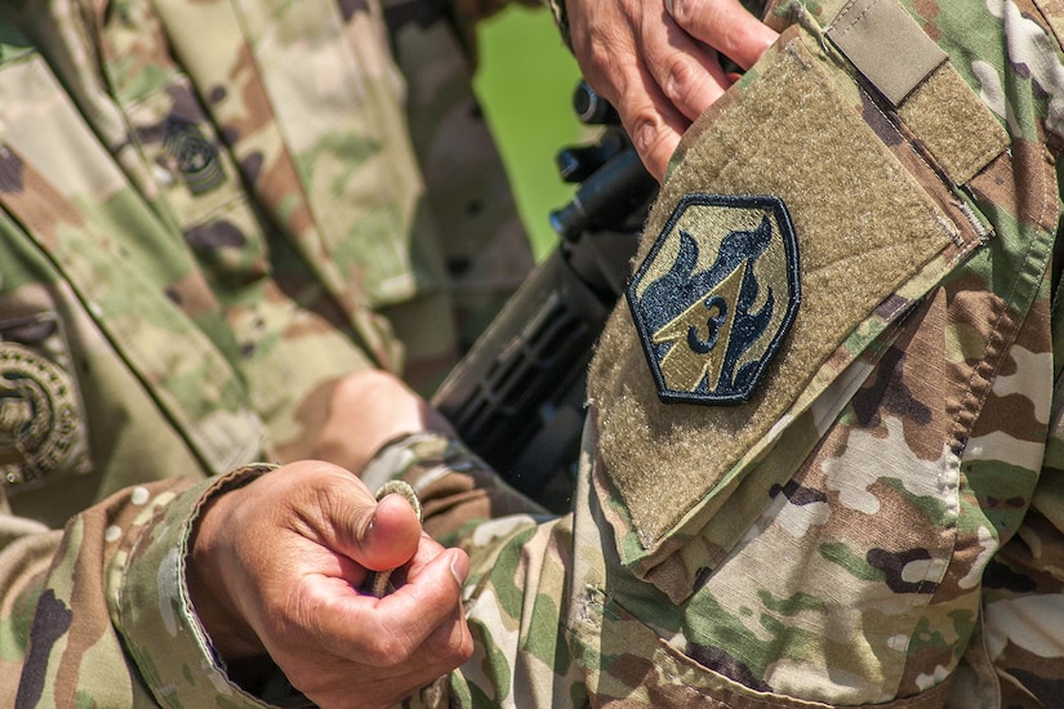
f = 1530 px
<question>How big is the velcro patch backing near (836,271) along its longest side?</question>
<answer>17.5 cm.</answer>
